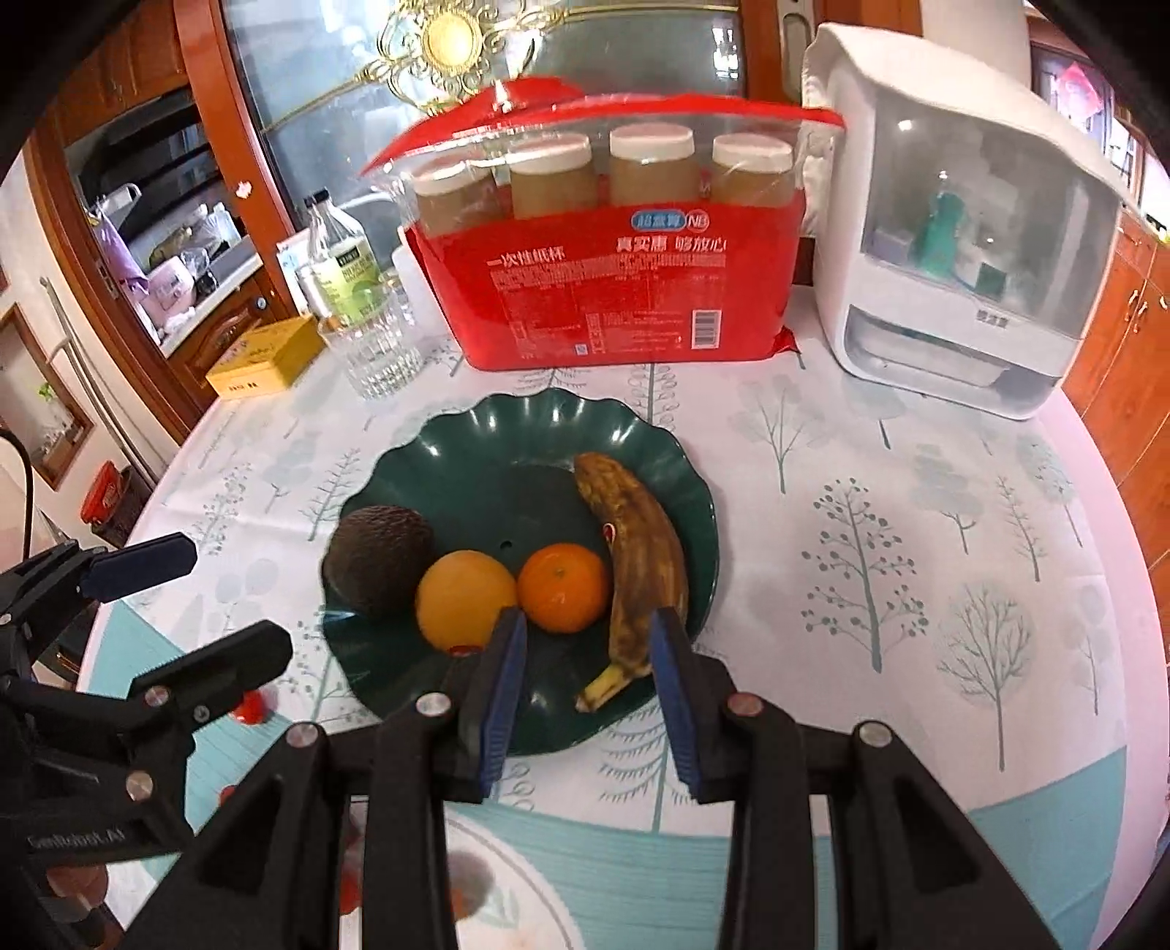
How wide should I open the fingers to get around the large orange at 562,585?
4.6 cm
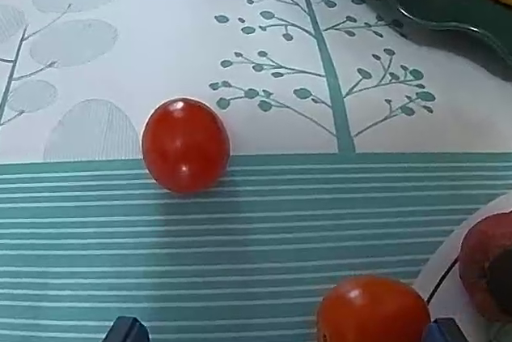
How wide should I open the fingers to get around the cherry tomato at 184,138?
2.5 cm
